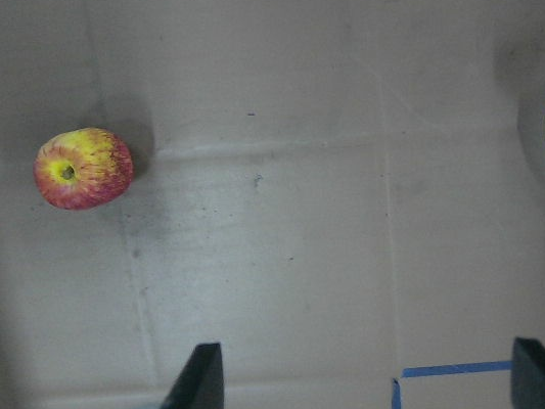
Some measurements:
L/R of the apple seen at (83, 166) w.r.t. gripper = left
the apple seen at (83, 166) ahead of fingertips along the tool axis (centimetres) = 21.5
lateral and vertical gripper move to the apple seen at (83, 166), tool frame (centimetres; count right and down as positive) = -20.6, -4.8
